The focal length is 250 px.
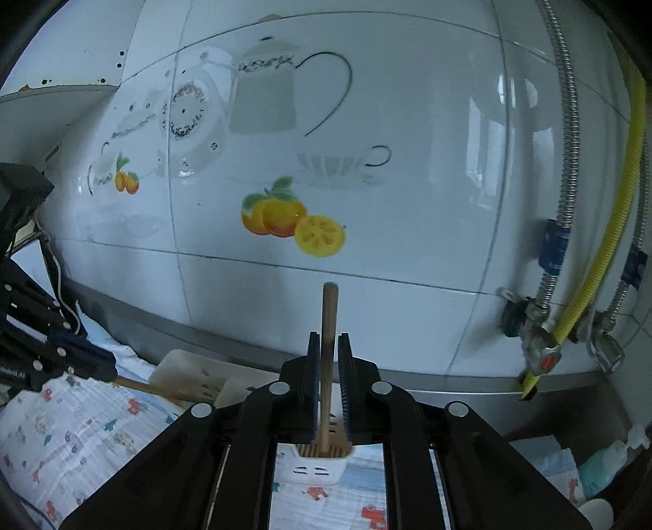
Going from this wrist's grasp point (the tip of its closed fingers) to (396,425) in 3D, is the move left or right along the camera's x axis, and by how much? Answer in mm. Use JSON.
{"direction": "right", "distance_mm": 19}

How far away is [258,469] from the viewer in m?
0.04

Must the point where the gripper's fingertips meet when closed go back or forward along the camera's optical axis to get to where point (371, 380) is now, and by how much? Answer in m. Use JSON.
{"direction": "back", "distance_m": 0.042}

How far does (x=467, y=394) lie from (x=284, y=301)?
226mm

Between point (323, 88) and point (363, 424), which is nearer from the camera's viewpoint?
point (363, 424)

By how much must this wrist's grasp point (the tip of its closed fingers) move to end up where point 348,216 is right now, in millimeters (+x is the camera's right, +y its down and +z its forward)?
(18, -87, 73)

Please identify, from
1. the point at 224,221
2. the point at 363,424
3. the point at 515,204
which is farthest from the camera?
the point at 224,221

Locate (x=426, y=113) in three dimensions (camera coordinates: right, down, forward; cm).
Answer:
(7.9, -12.7, 15.3)

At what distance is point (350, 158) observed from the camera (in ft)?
0.60

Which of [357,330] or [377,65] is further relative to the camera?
[357,330]

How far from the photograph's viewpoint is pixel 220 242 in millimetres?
240

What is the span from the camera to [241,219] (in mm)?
224

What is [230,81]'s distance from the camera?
16.8cm

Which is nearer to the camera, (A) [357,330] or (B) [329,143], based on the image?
(B) [329,143]

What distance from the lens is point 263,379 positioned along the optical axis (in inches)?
8.49

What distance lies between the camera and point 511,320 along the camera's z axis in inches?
7.65

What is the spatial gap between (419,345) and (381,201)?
0.15m

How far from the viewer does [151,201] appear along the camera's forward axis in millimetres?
238

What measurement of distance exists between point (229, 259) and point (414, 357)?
0.727ft

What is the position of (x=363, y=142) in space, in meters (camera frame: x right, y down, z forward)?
(0.030, -0.106, 0.175)

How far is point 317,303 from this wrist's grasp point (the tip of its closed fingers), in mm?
116

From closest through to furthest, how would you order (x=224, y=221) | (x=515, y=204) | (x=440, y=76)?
(x=440, y=76) < (x=515, y=204) < (x=224, y=221)

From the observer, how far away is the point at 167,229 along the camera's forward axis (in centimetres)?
24.9

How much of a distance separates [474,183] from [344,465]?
0.27m

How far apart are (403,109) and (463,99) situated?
0.176ft

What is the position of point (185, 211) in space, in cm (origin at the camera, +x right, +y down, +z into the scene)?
(-15.0, -7.1, 23.4)

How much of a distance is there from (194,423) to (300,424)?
0.107 feet
